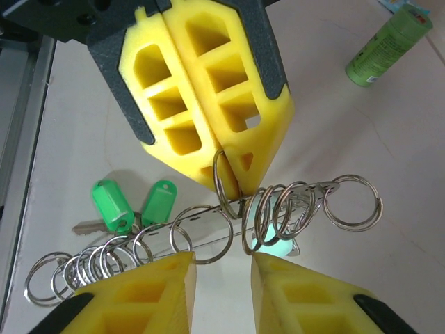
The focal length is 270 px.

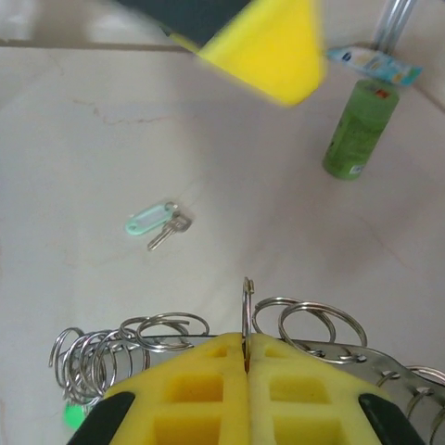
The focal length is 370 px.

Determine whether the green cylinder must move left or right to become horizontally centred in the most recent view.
Left
